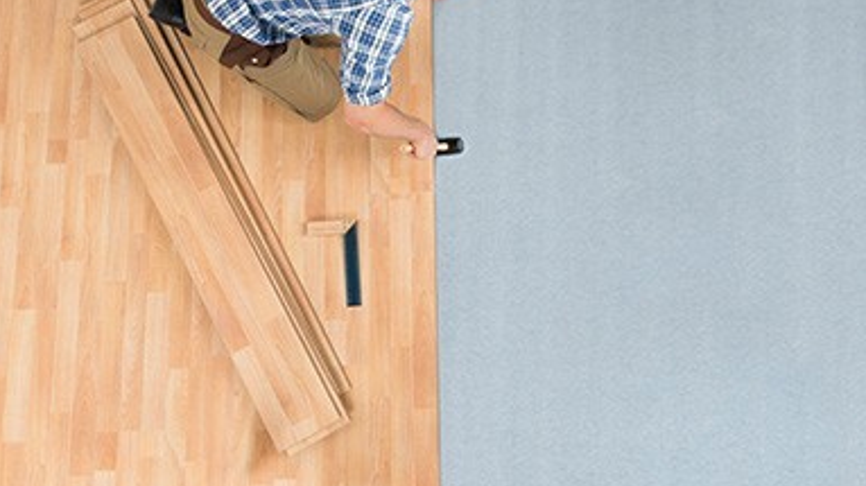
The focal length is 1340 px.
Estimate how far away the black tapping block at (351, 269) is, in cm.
295.3
